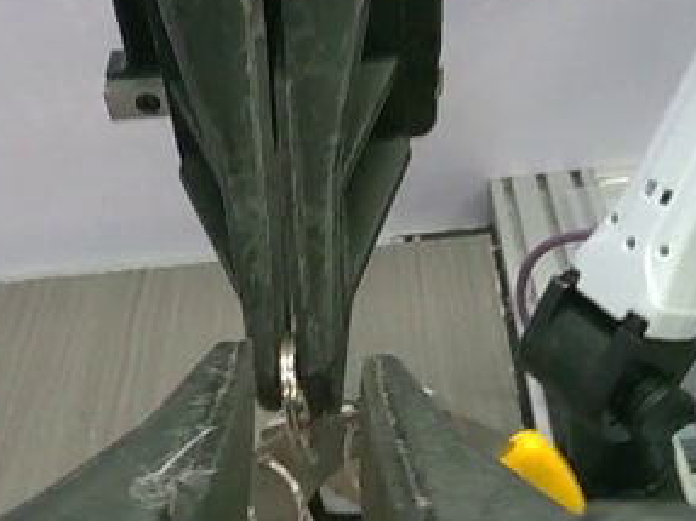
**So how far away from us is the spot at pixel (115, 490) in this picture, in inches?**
3.4in.

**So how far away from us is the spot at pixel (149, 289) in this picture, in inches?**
31.4in.

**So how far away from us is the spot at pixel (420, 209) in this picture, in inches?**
33.6in.

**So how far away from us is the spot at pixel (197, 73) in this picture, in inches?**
6.4in.

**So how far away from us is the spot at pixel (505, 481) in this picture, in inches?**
3.6in.

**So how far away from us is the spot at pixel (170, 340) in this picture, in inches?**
29.4in.

